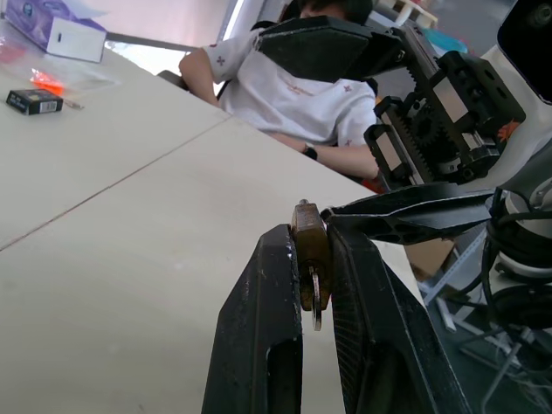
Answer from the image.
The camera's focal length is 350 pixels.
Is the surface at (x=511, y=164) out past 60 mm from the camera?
Yep

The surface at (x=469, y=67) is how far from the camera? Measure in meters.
0.135 m

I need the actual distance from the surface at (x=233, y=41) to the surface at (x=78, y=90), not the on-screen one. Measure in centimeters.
60.5 cm

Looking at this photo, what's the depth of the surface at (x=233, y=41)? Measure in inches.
37.5 in

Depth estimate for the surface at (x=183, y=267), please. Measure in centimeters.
27.8 cm

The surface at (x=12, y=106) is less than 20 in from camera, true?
Yep

